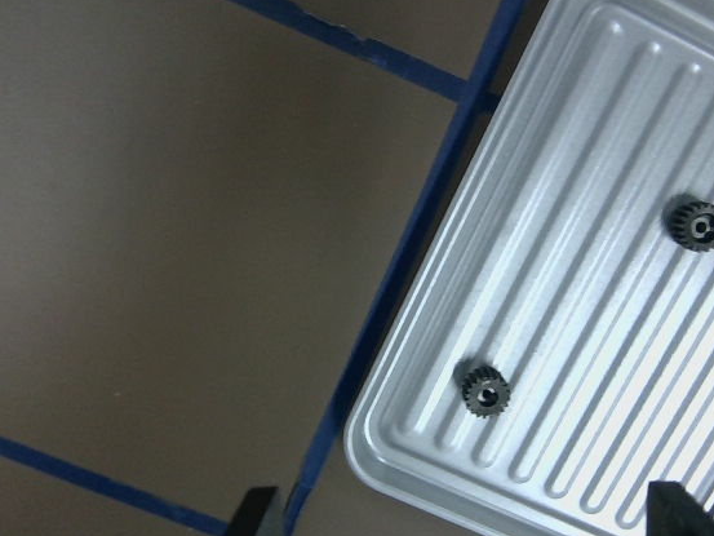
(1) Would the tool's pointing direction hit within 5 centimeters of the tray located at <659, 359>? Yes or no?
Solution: no
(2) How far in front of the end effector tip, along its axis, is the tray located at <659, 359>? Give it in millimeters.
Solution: 126 millimeters
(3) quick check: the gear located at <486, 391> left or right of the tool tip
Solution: right
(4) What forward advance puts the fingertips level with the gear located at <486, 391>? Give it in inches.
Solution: 5 inches
